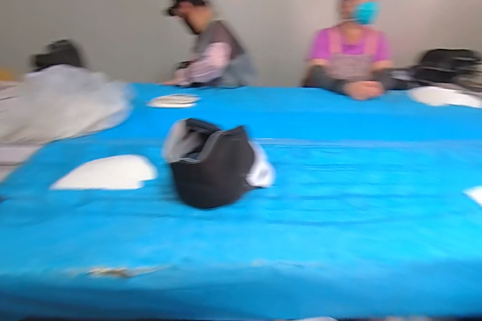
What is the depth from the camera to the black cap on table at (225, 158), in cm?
62.9
